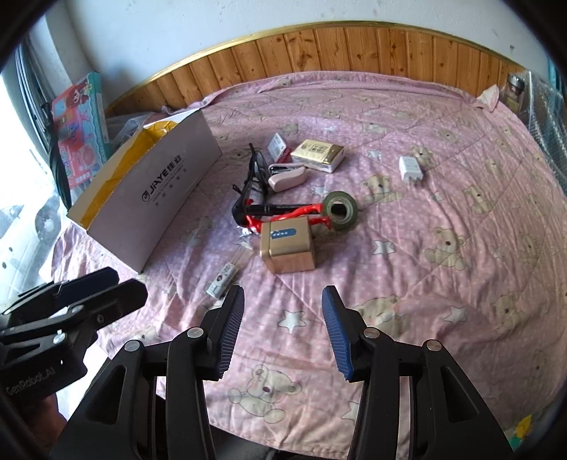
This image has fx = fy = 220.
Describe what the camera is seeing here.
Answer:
A black gripper is over a bed with a pink patterned sheet, where small boxes, a roll of tape, a red and black tool and a large box are laid out.
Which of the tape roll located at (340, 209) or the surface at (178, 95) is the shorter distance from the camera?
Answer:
the tape roll located at (340, 209)
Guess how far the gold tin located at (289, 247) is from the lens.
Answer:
roughly 0.225 m
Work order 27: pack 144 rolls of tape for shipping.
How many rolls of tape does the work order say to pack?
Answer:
144 rolls
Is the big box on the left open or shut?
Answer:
Open
